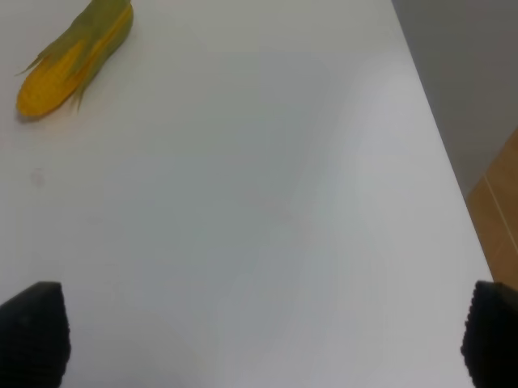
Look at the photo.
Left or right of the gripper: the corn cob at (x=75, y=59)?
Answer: left
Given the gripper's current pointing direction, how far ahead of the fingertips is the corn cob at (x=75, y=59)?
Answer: approx. 397 mm
